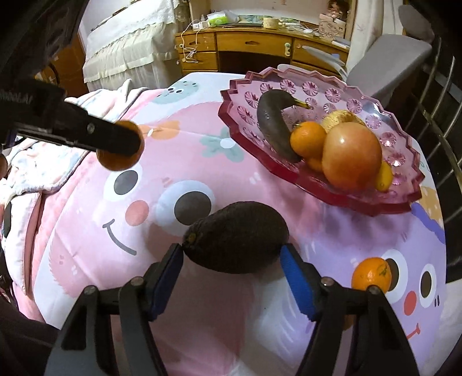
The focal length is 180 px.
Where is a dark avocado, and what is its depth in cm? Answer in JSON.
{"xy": [241, 238], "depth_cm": 11.0}
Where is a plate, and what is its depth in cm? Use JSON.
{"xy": [328, 94], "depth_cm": 23.6}
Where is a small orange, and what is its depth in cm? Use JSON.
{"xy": [308, 136], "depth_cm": 15.0}
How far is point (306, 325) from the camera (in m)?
0.12
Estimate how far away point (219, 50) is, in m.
0.87
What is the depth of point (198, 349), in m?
0.12
